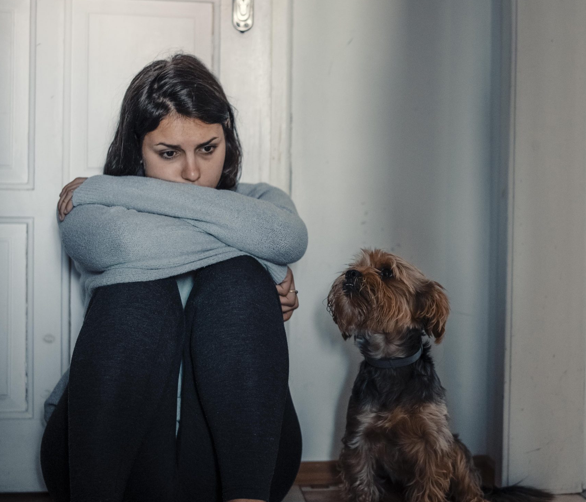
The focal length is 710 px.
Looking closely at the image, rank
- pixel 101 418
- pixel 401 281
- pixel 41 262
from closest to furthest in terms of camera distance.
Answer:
pixel 101 418
pixel 401 281
pixel 41 262

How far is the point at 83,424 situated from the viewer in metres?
1.10

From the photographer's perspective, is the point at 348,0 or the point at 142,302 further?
the point at 348,0

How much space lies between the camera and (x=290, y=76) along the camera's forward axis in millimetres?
1826

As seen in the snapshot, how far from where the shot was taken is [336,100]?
187 cm

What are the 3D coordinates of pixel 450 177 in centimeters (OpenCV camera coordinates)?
(42, -20, 193)

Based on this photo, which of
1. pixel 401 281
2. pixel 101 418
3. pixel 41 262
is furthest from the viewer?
pixel 41 262

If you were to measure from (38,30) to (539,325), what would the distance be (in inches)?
56.7

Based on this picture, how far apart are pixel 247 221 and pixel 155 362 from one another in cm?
32

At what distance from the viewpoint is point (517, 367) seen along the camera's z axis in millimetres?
1761

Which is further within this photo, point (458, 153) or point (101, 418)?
point (458, 153)

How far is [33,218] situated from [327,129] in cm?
79

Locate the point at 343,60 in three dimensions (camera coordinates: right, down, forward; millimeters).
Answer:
(131, -499, 1867)

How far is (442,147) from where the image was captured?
1920mm

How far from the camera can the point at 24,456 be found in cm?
179

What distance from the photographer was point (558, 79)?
1.74m

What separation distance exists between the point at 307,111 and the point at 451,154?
1.34 feet

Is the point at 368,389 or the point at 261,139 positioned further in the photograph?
the point at 261,139

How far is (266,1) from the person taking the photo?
1818mm

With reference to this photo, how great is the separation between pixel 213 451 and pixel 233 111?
82cm

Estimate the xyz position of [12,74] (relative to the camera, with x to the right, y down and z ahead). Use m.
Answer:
(-0.70, -0.44, 1.76)

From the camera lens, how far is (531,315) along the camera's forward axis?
1752 millimetres

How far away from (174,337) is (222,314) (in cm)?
9
